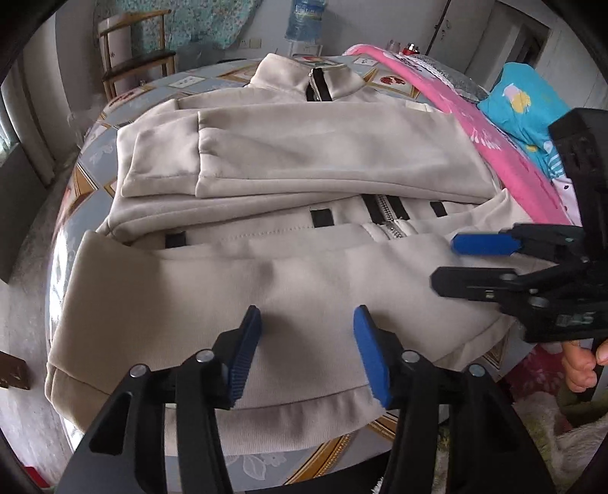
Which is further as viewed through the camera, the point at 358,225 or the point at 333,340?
the point at 358,225

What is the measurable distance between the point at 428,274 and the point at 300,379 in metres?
0.104

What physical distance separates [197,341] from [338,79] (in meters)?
0.377

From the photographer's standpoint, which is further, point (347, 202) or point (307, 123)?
point (307, 123)

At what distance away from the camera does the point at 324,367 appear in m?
0.109

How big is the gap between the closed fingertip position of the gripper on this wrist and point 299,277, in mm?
22

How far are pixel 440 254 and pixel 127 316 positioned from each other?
20.7cm

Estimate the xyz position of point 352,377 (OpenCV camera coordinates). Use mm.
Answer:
(25, 64, 108)

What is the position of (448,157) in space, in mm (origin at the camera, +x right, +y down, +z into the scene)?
(191, -128, 245)

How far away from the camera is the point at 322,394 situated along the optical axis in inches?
4.06

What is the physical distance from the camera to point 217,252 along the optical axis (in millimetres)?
139

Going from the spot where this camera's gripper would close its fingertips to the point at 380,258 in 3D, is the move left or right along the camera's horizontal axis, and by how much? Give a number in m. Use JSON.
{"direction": "right", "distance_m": 0.050}

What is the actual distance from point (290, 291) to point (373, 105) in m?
0.296

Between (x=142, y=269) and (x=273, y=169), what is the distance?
121 millimetres

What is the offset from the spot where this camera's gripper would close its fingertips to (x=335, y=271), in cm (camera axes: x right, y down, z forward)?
(1.9, -2.5, 0.7)

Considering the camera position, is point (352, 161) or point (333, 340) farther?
point (352, 161)

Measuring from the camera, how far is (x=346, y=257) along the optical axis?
143mm

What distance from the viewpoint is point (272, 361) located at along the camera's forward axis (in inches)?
4.26

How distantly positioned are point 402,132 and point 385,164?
84mm

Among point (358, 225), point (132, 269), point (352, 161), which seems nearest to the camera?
point (132, 269)

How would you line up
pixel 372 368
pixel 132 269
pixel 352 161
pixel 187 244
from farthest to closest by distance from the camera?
pixel 352 161 > pixel 187 244 > pixel 132 269 > pixel 372 368

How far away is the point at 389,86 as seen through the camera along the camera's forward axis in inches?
15.09

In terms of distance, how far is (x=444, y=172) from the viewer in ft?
0.730

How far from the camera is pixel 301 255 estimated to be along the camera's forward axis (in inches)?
5.63

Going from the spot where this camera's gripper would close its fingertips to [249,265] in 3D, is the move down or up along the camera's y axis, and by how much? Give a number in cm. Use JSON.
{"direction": "up", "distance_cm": 2.8}

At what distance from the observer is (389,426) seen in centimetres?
10.8

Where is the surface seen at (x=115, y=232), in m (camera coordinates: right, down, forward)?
(-0.127, -0.015, 0.119)
